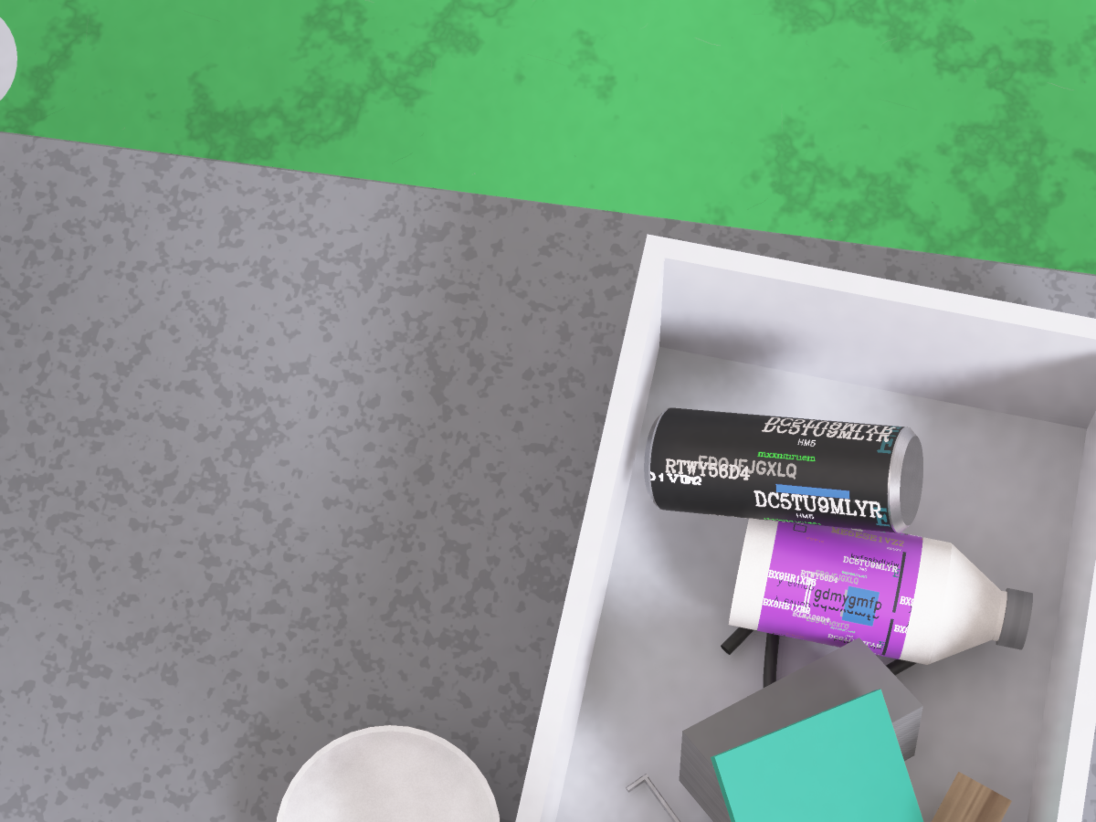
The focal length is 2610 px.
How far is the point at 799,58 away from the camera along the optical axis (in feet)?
7.89

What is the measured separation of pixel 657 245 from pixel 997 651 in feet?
0.93

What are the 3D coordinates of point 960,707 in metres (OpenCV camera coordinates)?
(0.216, 0.155, 1.365)

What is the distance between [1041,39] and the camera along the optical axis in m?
2.41

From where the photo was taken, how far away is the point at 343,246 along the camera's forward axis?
57.99 inches

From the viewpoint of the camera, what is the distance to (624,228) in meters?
1.47

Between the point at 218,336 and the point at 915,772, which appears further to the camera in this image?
the point at 218,336

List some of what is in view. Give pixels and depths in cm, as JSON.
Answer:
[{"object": "can", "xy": [785, 469], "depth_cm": 129.5}]

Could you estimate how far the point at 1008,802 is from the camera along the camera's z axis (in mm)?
1304

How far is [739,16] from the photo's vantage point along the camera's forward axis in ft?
7.95

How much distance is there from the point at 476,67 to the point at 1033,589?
1148 mm

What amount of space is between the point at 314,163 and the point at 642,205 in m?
0.30

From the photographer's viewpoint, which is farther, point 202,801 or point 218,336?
point 218,336

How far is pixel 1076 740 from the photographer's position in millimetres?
1238

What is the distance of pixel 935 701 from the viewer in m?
1.37

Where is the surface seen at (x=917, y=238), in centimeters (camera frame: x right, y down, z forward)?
(33.1, -15.4, 233.7)

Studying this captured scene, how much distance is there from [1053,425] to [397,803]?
1.347 ft
